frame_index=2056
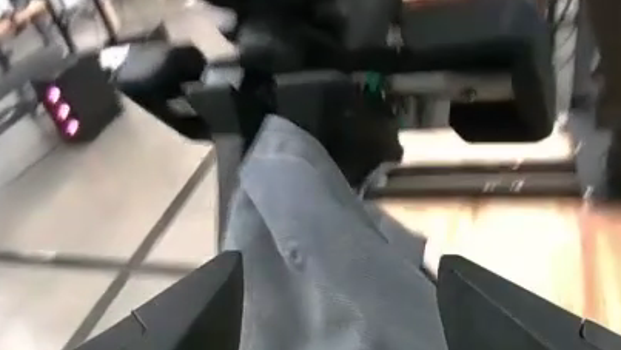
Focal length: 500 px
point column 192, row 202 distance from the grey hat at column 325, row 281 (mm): 2426
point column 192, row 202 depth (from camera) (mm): 2493
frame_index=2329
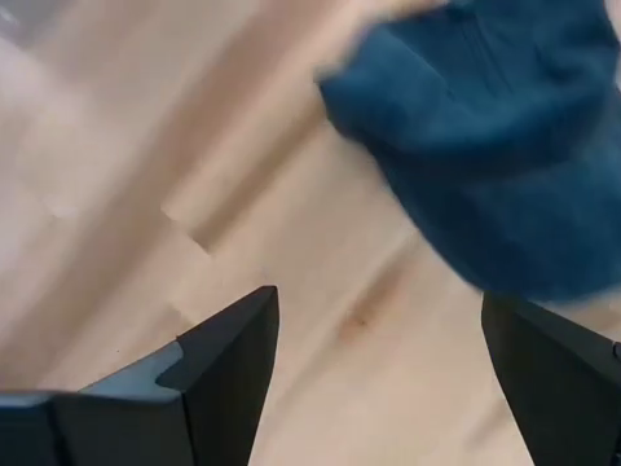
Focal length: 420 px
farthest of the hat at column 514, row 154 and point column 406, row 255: point column 406, row 255
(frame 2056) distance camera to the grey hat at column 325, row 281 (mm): 144
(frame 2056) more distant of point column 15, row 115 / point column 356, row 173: point column 15, row 115
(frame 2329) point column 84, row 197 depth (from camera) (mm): 291
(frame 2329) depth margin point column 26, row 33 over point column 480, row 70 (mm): 64
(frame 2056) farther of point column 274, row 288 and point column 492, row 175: point column 492, row 175
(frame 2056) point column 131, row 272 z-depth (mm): 2150
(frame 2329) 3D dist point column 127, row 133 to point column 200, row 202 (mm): 69
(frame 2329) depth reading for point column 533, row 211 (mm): 211
